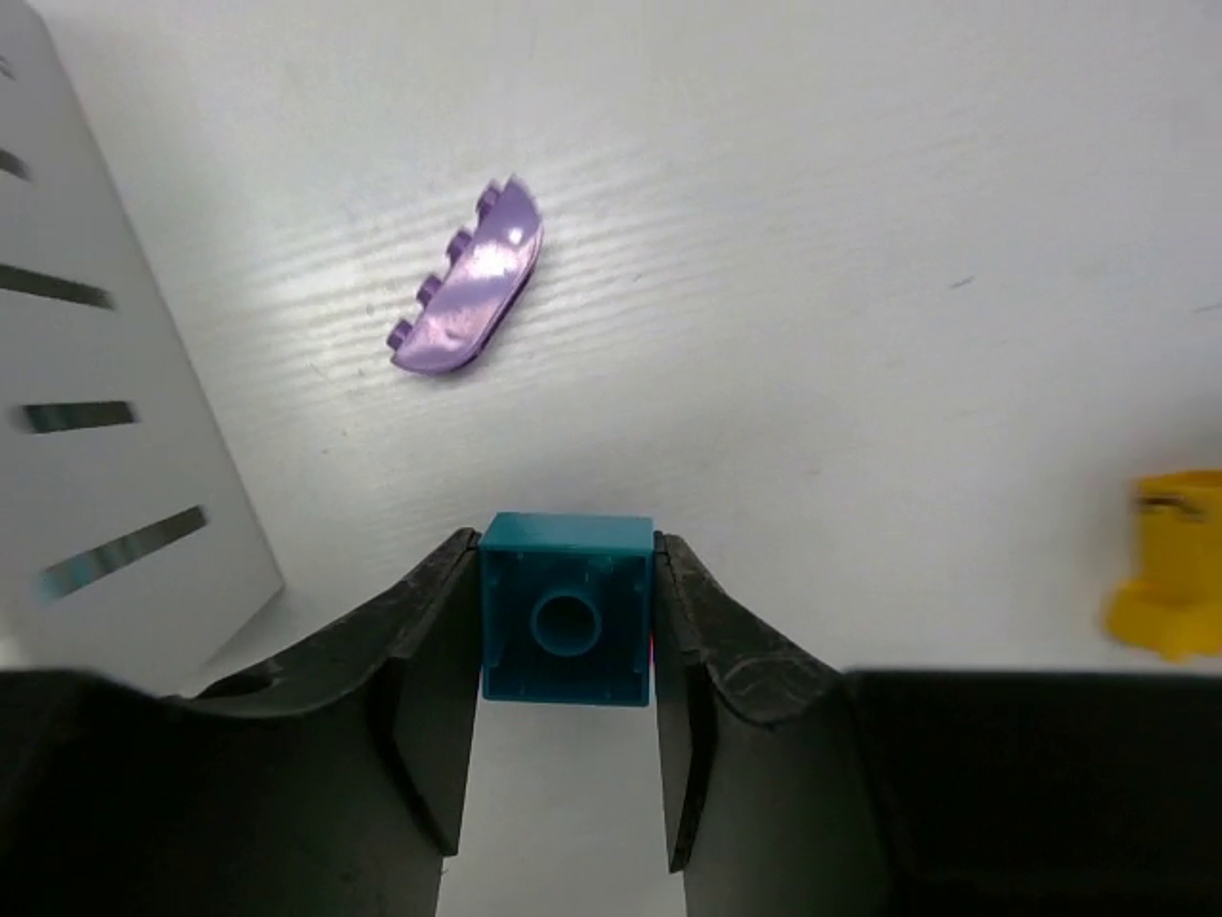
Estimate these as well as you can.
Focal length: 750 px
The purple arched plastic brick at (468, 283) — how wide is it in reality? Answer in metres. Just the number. 0.022
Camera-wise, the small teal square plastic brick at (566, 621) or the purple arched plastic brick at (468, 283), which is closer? small teal square plastic brick
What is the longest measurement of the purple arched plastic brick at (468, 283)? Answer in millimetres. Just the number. 60
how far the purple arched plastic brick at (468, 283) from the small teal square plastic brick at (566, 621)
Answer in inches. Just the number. 4.6
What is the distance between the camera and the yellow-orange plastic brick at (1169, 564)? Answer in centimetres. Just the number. 27.2
